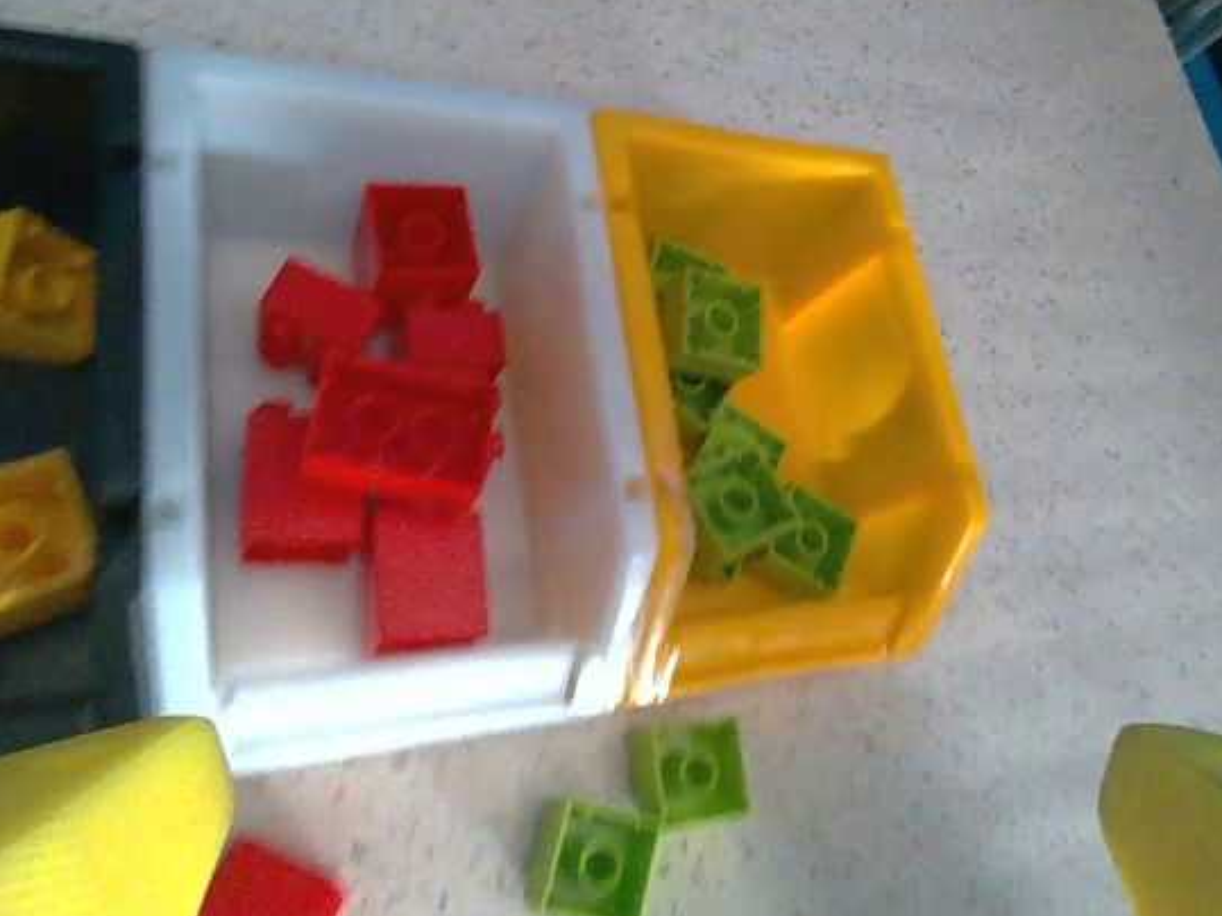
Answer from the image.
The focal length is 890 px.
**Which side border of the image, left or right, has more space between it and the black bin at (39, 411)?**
right

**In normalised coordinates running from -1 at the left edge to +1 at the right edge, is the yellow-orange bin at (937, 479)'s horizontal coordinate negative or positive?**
positive

